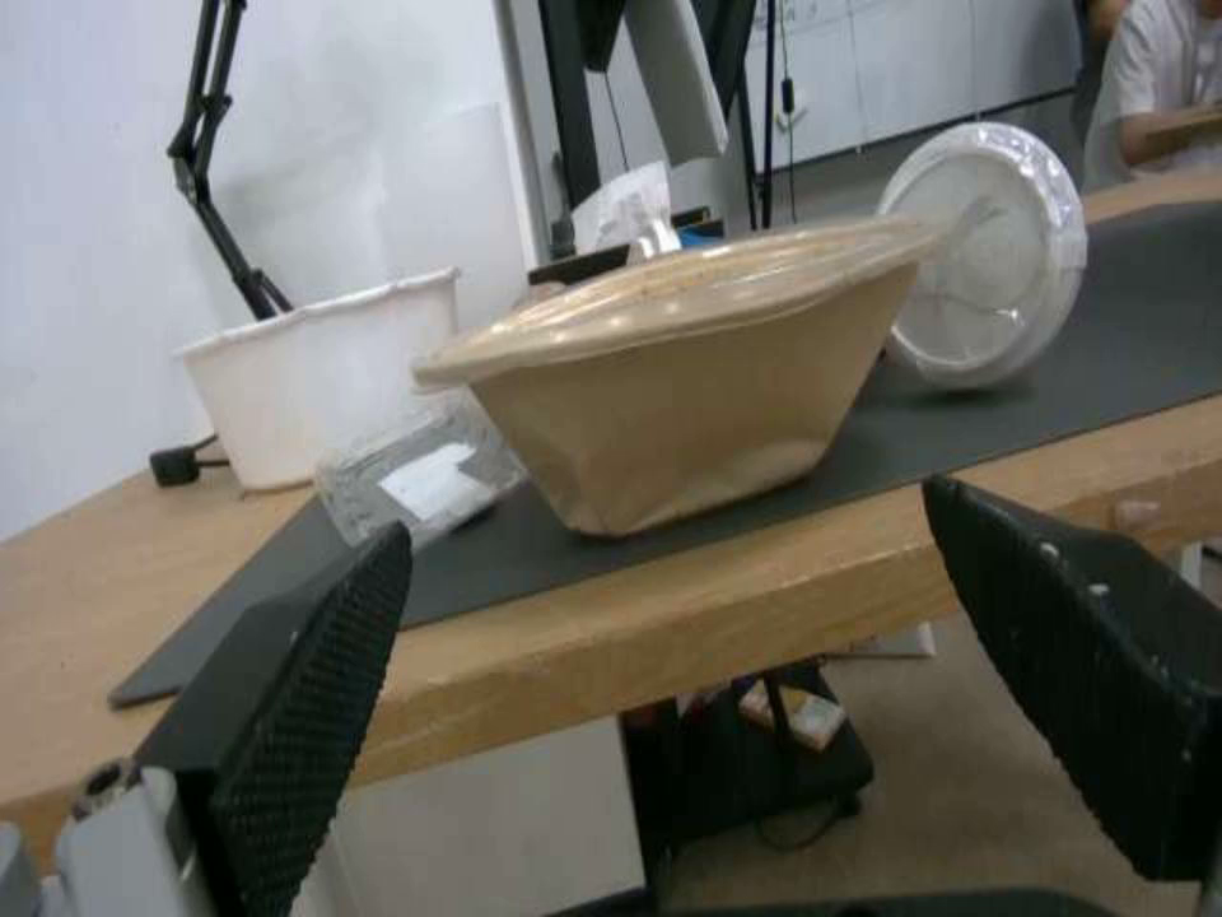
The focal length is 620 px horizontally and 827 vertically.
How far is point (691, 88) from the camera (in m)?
1.264
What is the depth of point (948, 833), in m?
1.036
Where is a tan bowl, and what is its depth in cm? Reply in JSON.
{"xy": [676, 371], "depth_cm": 19.2}
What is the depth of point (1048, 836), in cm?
99.3
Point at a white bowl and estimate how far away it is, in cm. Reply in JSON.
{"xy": [318, 376], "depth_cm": 43.2}
